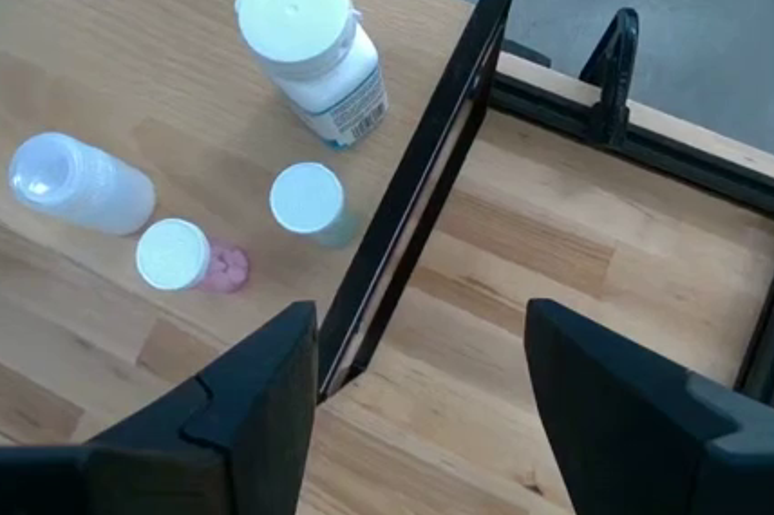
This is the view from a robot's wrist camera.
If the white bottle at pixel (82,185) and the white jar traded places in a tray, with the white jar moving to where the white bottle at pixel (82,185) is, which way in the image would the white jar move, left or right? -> Left.
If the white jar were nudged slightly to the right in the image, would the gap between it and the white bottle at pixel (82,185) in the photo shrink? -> No.
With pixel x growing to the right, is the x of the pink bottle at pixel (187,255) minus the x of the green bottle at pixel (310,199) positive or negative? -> Negative.
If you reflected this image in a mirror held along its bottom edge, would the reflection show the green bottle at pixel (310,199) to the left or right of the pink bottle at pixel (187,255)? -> Right.
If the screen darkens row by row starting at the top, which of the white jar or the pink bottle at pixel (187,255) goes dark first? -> The white jar.
